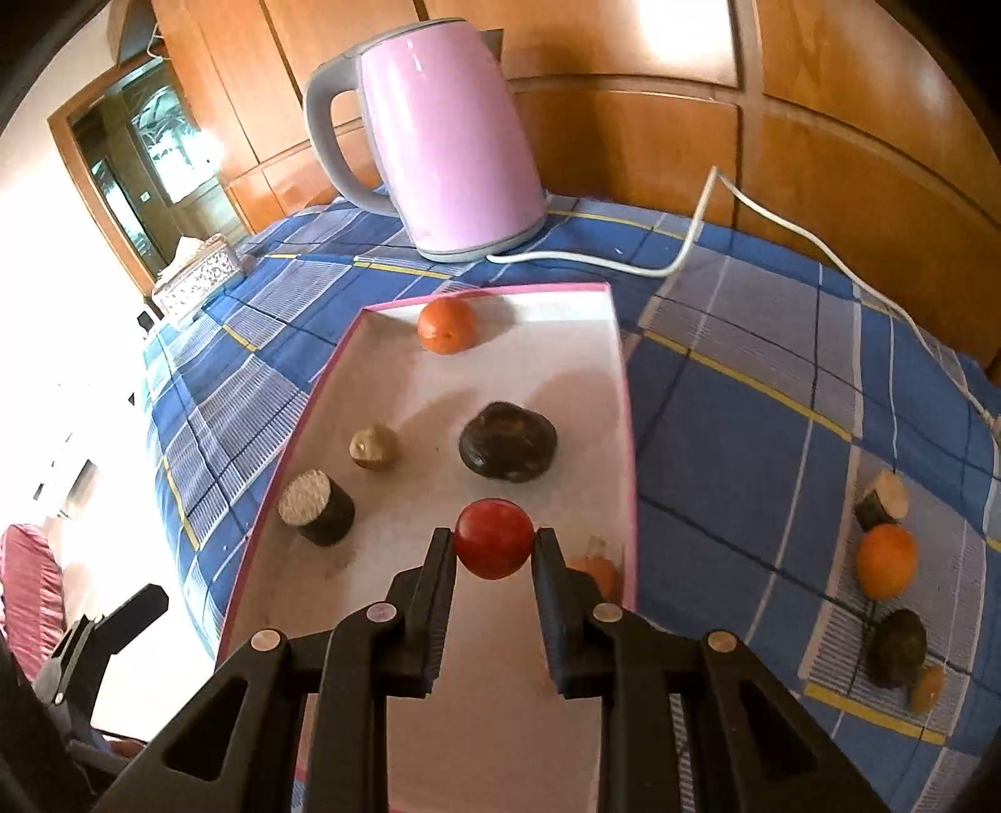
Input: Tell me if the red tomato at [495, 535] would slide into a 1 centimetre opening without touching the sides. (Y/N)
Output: N.
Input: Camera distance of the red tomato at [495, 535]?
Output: Approximately 105 millimetres.
